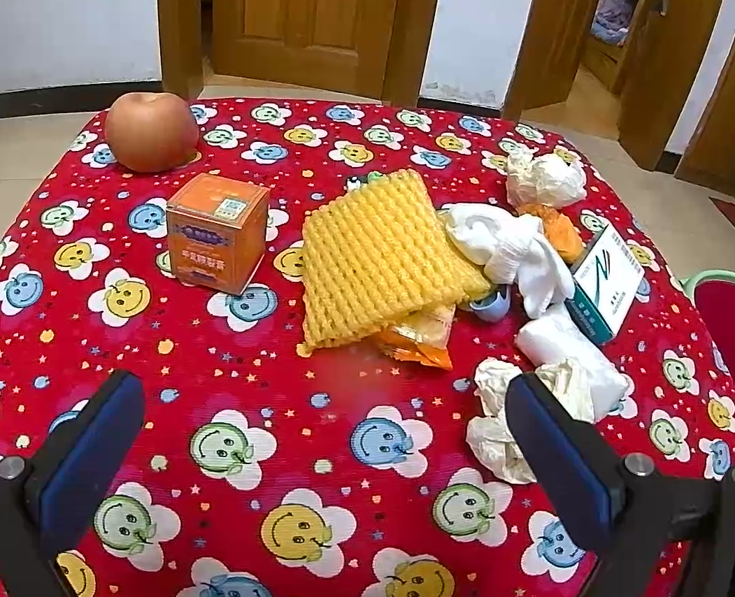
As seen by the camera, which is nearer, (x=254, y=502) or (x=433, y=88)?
(x=254, y=502)

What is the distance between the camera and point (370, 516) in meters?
0.170

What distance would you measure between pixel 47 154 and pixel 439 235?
1621 mm

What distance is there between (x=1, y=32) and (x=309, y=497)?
1.997 m

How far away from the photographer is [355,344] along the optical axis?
0.229 metres

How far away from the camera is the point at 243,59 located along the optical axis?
1.598 meters

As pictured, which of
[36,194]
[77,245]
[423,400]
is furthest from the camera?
[36,194]

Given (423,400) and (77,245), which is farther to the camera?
(77,245)

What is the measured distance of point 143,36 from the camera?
1.176m

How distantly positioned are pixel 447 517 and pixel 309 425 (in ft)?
0.255

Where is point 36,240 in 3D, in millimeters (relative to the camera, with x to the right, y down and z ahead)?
(-225, -34, 229)

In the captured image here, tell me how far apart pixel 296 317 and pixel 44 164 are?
4.931ft

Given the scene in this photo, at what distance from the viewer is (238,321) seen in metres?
0.225

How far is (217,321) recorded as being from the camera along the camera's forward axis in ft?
0.731

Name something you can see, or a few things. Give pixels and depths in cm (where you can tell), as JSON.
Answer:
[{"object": "orange wrapper", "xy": [417, 334], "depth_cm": 21.3}, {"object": "white cloth", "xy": [508, 249], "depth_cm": 22.5}, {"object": "orange box", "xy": [218, 231], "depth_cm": 20.2}, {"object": "red smiley-flower cloth", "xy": [263, 418], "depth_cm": 19.4}, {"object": "yellow foam net", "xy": [375, 256]}, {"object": "apple", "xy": [152, 130], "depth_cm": 27.2}]

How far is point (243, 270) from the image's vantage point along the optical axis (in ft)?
0.746

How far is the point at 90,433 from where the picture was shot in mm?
73

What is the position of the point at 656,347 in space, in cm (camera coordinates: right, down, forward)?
(20.9, 4.1, 25.9)
